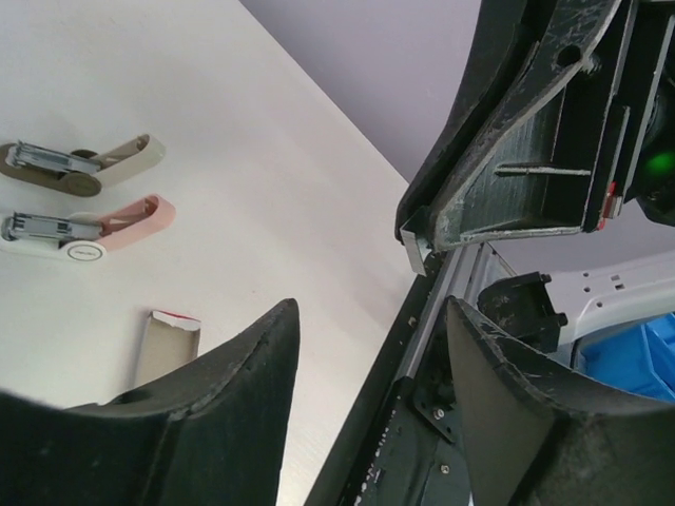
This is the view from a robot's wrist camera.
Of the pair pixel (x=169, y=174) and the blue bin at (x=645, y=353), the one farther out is the blue bin at (x=645, y=353).
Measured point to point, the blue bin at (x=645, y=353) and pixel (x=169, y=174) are 0.730 meters apart.
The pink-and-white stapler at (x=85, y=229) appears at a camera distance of 0.336 meters.
